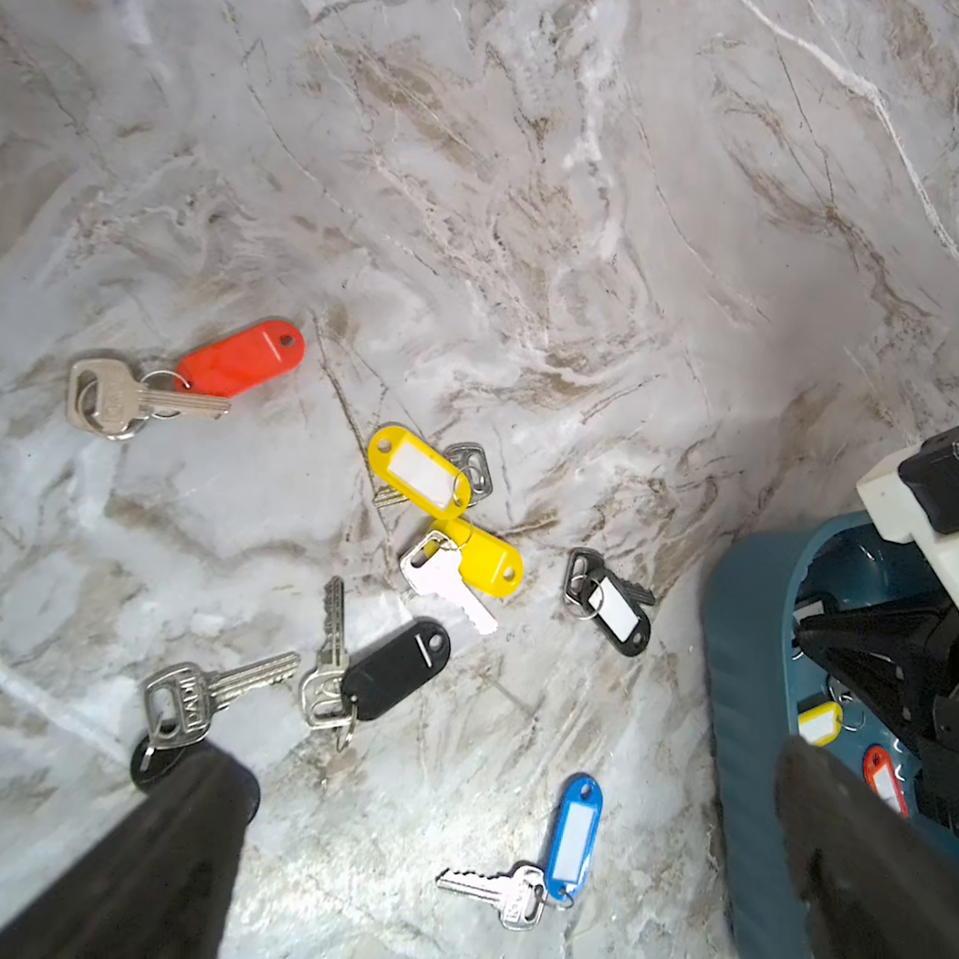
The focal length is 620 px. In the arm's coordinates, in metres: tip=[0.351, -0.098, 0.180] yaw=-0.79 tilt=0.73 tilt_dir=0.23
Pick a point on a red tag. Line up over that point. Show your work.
Red tag: at (256, 356)
Where the gripper would land: (333, 624)
Gap right in the image ≈ -0.034 m
Gap up in the image ≈ 0.097 m
Image right, in the arm's axes = (cos(yaw), sin(yaw)) = (cos(-0.79), sin(-0.79)) = (0.704, -0.710)
Image up, in the arm's axes = (-sin(yaw), cos(yaw)) = (0.710, 0.704)
Move = gap right * image right + gap up * image up = -0.034 * (0.704, -0.710) + 0.097 * (0.710, 0.704) = (0.045, 0.092) m
Target = tip + move = (0.351, -0.098) + (0.045, 0.092) = (0.396, -0.006) m
Distance to move = sqrt(0.045^2 + 0.092^2) = 0.102 m
Lined up to begin with (within 0.02 m)? 0.102 >= 0.02, so no
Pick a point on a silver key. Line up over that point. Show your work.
Silver key: at (195, 691)
Where the gripper would land: (333, 624)
Gap right in the image ≈ -0.047 m
Gap up in the image ≈ -0.019 m
Image right, in the arm's axes = (cos(yaw), sin(yaw)) = (cos(-0.79), sin(-0.79)) = (0.704, -0.710)
Image up, in the arm's axes = (-sin(yaw), cos(yaw)) = (0.710, 0.704)
Move = gap right * image right + gap up * image up = -0.047 * (0.704, -0.710) + (-0.019) * (0.710, 0.704) = (-0.047, 0.020) m
Target = tip + move = (0.351, -0.098) + (-0.047, 0.020) = (0.304, -0.078) m
Distance to move = sqrt((-0.047)^2 + 0.020^2) = 0.051 m
Lined up to begin with (within 0.02 m)? 0.051 >= 0.02, so no
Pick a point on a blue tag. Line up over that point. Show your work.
Blue tag: at (578, 812)
Where the gripper would land: (333, 624)
Gap right in the image ≈ 0.110 m
Gap up in the image ≈ -0.085 m
Image right, in the arm's axes = (cos(yaw), sin(yaw)) = (cos(-0.79), sin(-0.79)) = (0.704, -0.710)
Image up, in the arm's axes = (-sin(yaw), cos(yaw)) = (0.710, 0.704)
Move = gap right * image right + gap up * image up = 0.110 * (0.704, -0.710) + (-0.085) * (0.710, 0.704) = (0.017, -0.138) m
Target = tip + move = (0.351, -0.098) + (0.017, -0.138) = (0.368, -0.236) m
Distance to move = sqrt(0.017^2 + (-0.138)^2) = 0.139 m
Lined up to begin with (within 0.02 m)? 0.139 >= 0.02, so no
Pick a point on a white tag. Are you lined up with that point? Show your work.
White tag: at (615, 610)
Where the gripper would land: (333, 624)
Gap right in the image ≈ 0.131 m
Gap up in the image ≈ -0.003 m
Image right, in the arm's axes = (cos(yaw), sin(yaw)) = (cos(-0.79), sin(-0.79)) = (0.704, -0.710)
Image up, in the arm's axes = (-sin(yaw), cos(yaw)) = (0.710, 0.704)
Move = gap right * image right + gap up * image up = 0.131 * (0.704, -0.710) + (-0.003) * (0.710, 0.704) = (0.090, -0.095) m
Target = tip + move = (0.351, -0.098) + (0.090, -0.095) = (0.441, -0.193) m
Distance to move = sqrt(0.090^2 + (-0.095)^2) = 0.131 m
Lined up (within 0.02 m)? 0.131 >= 0.02, so no
